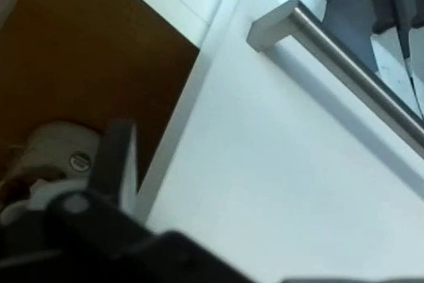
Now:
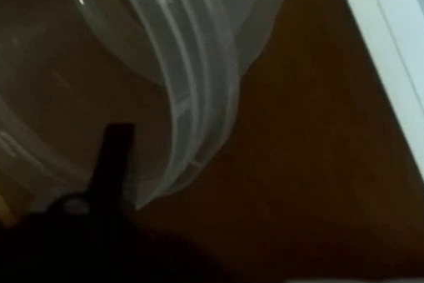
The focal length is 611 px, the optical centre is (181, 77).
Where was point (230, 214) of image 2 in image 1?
[81, 84]
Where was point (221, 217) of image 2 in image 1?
[78, 89]
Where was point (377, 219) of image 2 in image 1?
[149, 44]
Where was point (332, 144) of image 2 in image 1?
[98, 8]
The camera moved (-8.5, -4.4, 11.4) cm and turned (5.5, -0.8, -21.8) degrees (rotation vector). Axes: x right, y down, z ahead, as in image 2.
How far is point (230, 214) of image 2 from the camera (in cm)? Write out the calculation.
In image 1: (81, 84)
Lens distortion: small
Without the rotation = (81, 84) rotated by (-5.5, 0.8, 21.8) degrees = (83, 105)
Shift in x = 83 - 230 = -147 px
Pixels from centre = 83 - 181 = -98 px
Depth = (focal length × move right - pixels from centre × move ahead) / shift = (611 × (-8.5) - (-98) × 11.4) / (-147) = (-5193.5 - (-1117.2)) / (-147) = -4076.3 / (-147) = 27.7 cm
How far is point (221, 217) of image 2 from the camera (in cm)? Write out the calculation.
In image 1: (78, 89)
Lens distortion: small
Without the rotation = (78, 89) rotated by (-5.5, 0.8, 21.8) degrees = (78, 109)
Shift in x = 78 - 221 = -143 px
Pixels from centre = 78 - 181 = -103 px
Depth = (focal length × move right - pixels from centre × move ahead) / shift = (611 × (-8.5) - (-103) × 11.4) / (-143) = (-5193.5 - (-1174.2)) / (-143) = -4019.3 / (-143) = 28.1 cm
